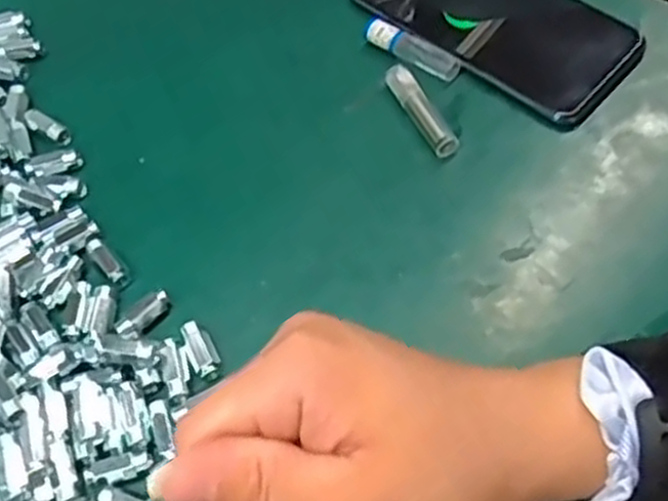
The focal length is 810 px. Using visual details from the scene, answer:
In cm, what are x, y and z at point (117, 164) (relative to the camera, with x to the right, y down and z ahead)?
(-11.6, -4.6, 43.0)

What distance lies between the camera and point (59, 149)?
43.4cm

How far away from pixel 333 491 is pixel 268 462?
0.022 m

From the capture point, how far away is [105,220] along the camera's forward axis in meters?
0.413

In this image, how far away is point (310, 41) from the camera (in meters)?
0.454

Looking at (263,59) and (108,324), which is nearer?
(108,324)

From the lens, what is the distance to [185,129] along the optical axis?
0.436m

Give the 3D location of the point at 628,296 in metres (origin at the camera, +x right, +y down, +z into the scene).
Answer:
(0.131, 0.020, 0.358)

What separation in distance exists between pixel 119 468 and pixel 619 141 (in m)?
0.280

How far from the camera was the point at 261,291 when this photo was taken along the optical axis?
1.255 feet

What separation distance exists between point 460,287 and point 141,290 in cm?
15.2

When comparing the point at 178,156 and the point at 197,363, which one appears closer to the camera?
the point at 197,363

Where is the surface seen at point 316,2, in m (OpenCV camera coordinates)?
(-0.010, -0.145, 0.467)

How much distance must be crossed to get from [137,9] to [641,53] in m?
0.287

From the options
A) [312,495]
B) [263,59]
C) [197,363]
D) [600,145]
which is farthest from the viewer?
[263,59]

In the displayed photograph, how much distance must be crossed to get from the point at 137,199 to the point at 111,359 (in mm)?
93

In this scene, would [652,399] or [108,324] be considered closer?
[652,399]

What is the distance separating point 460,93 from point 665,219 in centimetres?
12.2

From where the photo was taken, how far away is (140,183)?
1.388 ft

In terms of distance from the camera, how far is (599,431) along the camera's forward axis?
25.7 centimetres

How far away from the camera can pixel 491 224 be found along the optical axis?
1.271 feet

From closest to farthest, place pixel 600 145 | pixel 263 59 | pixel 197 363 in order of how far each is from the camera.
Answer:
pixel 197 363 < pixel 600 145 < pixel 263 59

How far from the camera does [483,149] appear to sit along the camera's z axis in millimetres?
407
